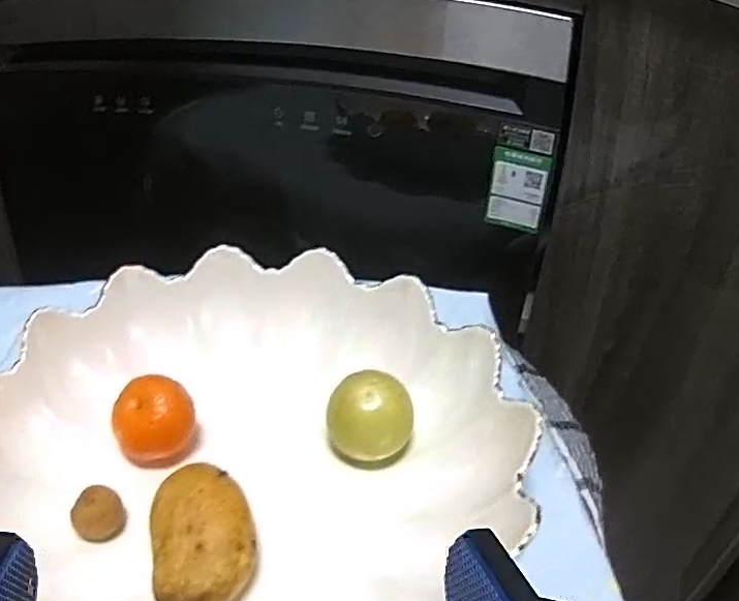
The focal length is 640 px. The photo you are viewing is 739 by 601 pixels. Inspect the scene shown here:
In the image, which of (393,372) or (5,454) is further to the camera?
(393,372)

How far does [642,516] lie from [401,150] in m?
0.459

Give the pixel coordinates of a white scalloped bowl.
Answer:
(429, 583)

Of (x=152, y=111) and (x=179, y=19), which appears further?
(x=152, y=111)

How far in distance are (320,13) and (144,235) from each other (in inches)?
12.08

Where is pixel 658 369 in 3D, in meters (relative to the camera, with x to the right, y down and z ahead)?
(0.265, 0.055, 0.533)

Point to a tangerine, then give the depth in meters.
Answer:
(154,419), 0.311 meters

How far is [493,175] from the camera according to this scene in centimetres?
49.1

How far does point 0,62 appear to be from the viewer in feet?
1.830

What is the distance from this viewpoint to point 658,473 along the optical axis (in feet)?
1.932

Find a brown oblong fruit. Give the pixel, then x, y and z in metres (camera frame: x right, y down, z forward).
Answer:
[203,542], at (-0.069, 0.103, 0.251)

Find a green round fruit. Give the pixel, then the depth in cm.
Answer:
(369, 419), 32.2 cm

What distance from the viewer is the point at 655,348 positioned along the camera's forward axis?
523 millimetres

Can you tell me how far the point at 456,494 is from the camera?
1.010 ft

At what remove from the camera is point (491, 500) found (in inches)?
11.12

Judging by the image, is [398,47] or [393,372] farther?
[398,47]

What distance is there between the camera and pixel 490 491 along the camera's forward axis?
28.6cm

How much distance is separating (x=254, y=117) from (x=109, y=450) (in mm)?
317

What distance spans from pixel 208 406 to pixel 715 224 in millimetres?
404

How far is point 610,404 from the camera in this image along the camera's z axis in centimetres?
56.8

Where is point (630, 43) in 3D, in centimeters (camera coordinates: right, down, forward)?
(19.4, -18.4, 40.6)
